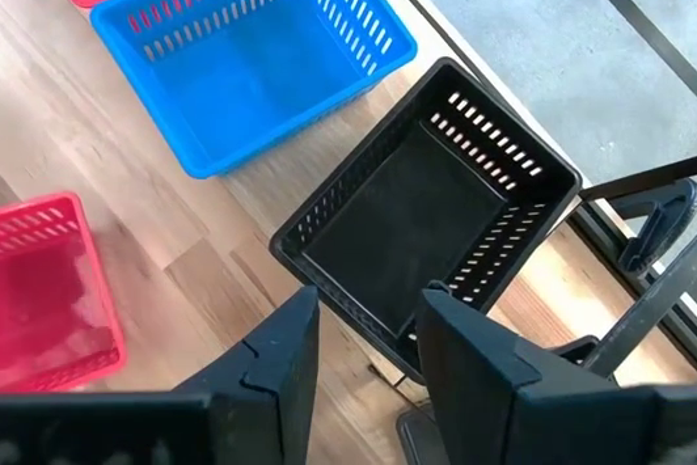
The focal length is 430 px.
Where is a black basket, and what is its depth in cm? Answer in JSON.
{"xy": [427, 216], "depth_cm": 30.2}
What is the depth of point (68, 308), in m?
0.30
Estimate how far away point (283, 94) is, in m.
0.33
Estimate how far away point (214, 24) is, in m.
0.32
